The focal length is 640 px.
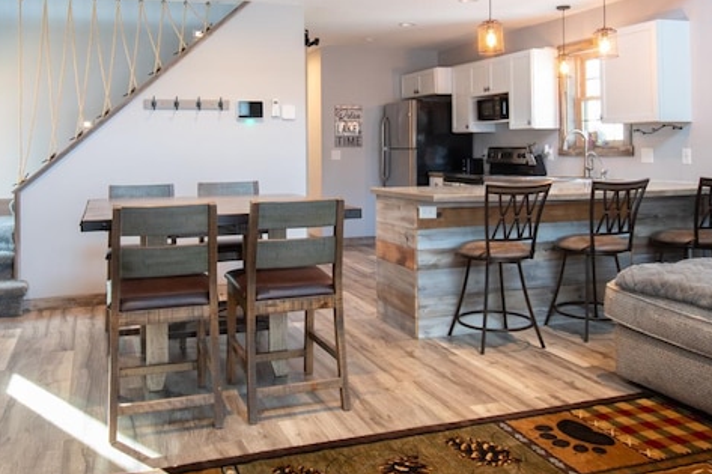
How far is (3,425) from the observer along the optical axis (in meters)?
2.86

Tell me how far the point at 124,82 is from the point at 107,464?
457 cm

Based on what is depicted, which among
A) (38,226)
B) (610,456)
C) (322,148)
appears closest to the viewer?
(610,456)

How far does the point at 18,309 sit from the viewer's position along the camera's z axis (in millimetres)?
4783

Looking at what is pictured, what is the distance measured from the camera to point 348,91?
8.05 m

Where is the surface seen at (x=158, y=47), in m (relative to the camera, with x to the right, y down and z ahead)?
(-1.93, -1.85, 5.90)

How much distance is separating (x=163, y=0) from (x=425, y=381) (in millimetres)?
3781

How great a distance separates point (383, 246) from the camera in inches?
182

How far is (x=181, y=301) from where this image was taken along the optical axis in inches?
110

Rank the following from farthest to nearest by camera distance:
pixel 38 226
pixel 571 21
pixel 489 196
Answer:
pixel 571 21, pixel 38 226, pixel 489 196

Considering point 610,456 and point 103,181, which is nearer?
point 610,456

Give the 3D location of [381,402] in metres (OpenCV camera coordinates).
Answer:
(0.11, 0.75, 3.19)

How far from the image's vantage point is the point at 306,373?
11.4ft

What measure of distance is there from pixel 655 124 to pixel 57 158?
4818 millimetres

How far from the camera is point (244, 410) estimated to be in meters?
3.11

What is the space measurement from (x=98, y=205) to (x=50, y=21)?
3098 millimetres

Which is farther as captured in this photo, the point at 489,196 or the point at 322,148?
the point at 322,148

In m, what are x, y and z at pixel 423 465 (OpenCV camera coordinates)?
(0.24, 0.83, 2.57)

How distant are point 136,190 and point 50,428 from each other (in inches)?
72.1

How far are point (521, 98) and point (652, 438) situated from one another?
4120mm

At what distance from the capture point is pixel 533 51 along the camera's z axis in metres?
6.11

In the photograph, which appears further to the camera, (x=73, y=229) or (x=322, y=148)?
(x=322, y=148)

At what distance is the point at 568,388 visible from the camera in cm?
341
